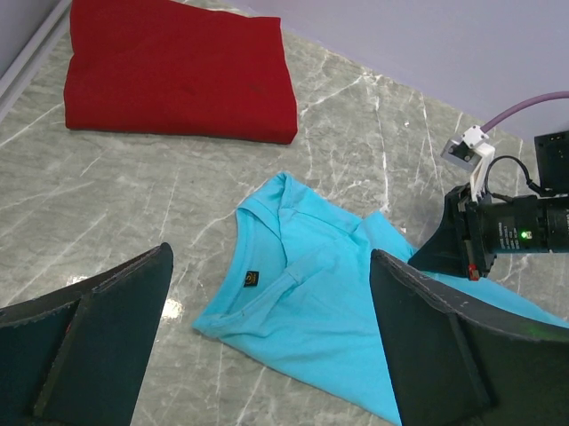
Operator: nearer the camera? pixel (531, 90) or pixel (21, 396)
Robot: pixel (21, 396)
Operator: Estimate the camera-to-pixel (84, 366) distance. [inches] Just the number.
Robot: 3.4
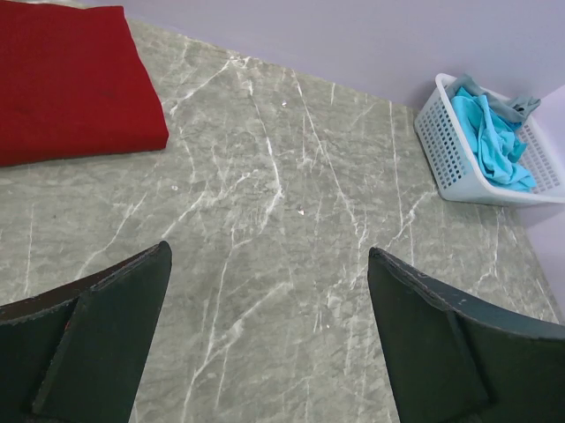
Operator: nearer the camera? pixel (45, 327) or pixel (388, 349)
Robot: pixel (45, 327)
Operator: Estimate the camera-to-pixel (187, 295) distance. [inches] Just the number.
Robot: 14.6
